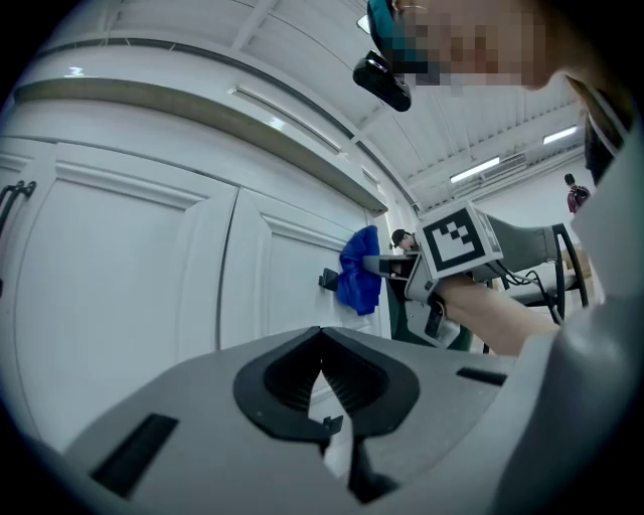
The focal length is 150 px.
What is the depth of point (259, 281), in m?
0.161
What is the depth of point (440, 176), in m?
2.368
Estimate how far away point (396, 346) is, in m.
0.073
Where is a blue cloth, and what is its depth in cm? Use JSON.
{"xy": [358, 287], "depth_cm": 24.1}
